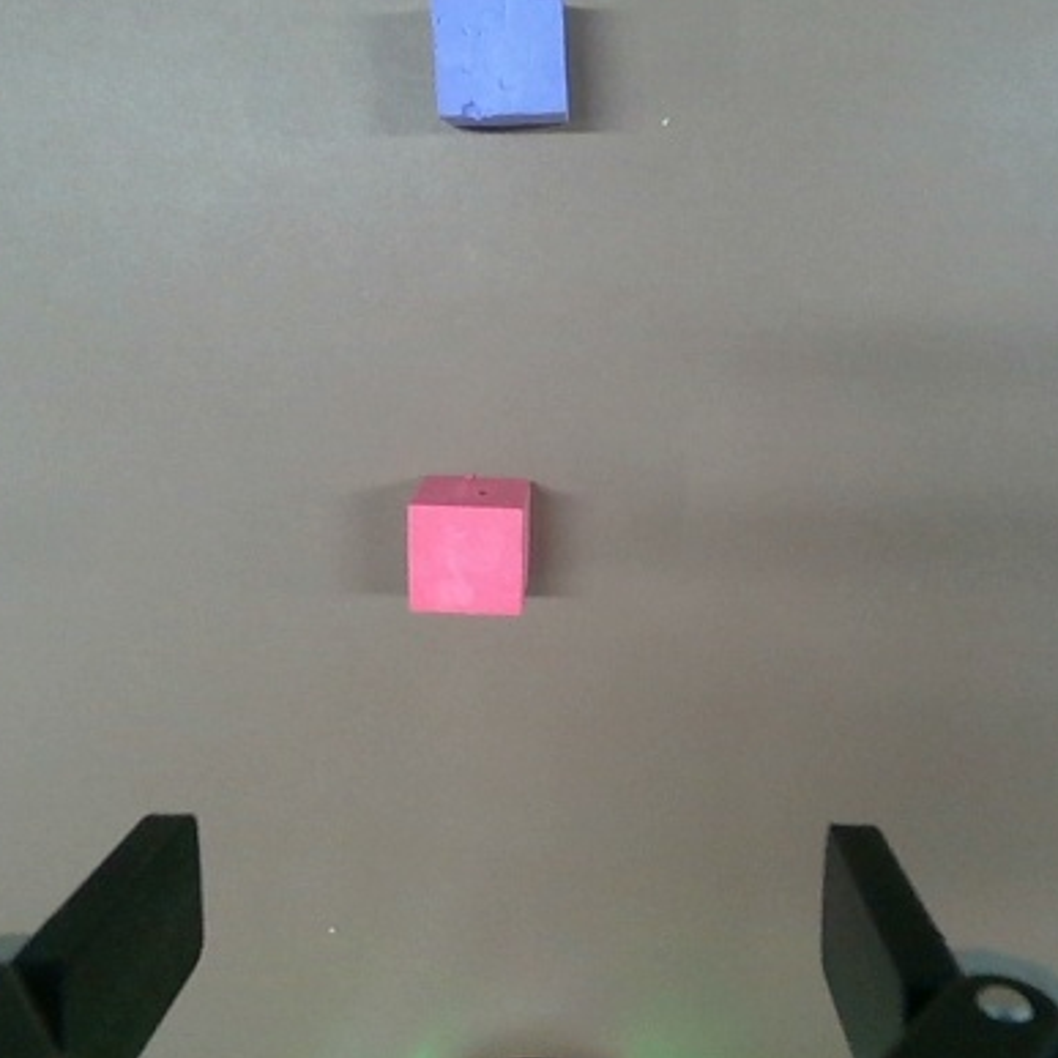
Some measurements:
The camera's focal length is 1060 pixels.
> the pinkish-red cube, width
6.3 cm.
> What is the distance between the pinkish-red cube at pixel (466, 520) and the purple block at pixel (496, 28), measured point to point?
23.7 cm.
